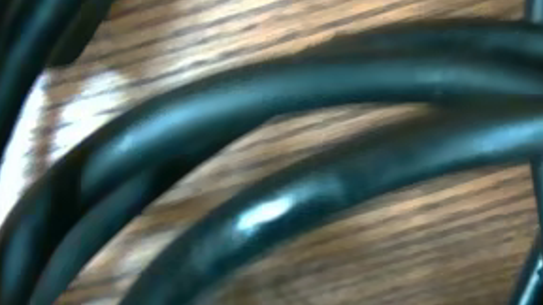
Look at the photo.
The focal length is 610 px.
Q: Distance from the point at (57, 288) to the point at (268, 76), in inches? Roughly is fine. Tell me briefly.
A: Going straight from the point at (268, 76) to the point at (57, 288) covers 2 inches.
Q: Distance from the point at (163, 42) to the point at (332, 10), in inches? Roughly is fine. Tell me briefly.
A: Going straight from the point at (332, 10) to the point at (163, 42) covers 1 inch.
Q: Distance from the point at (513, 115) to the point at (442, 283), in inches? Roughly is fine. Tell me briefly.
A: Going straight from the point at (442, 283) to the point at (513, 115) covers 2 inches.
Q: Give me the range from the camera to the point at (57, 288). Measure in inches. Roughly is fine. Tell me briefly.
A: The point at (57, 288) lies at roughly 4 inches from the camera.
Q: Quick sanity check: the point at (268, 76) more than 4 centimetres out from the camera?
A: Yes
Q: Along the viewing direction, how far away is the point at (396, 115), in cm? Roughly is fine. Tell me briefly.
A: Relative to the camera, the point at (396, 115) sits at a depth of 10 centimetres.
